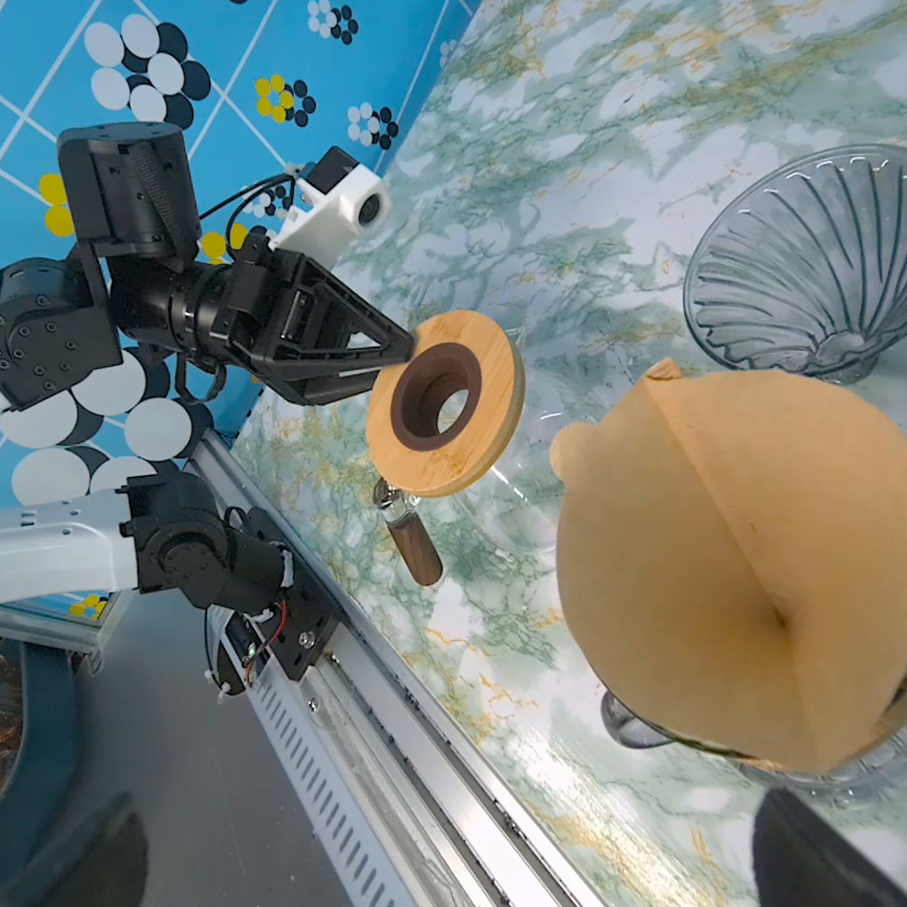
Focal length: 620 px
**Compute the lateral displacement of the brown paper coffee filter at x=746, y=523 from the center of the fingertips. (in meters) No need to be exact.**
0.10 m to the right.

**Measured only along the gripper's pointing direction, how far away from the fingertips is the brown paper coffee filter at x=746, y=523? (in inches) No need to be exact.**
About 4 in, forward only.

